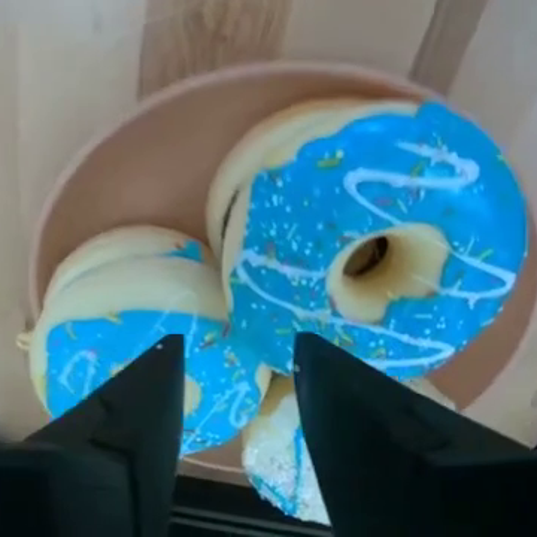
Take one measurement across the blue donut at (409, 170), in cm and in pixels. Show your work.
Physical size ≈ 8.1 cm
Edges: (229, 281), (526, 217)
Size in the image = √((526 − 229)² + (281 − 217)²) = 304 px
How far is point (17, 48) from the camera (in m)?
0.17
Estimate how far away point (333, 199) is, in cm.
12.2
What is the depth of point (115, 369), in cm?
15.6
